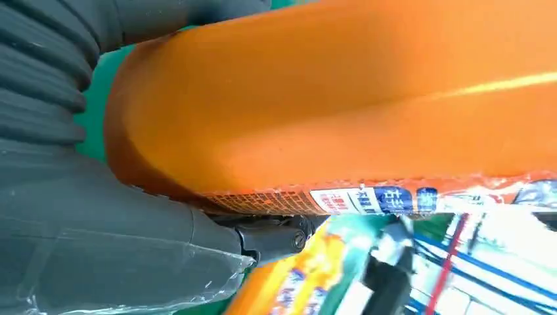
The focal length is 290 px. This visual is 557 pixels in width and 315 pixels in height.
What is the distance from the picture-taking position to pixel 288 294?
0.392 metres

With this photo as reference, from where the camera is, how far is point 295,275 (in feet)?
1.306

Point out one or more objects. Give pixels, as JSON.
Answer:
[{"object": "bottle", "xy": [342, 98]}]
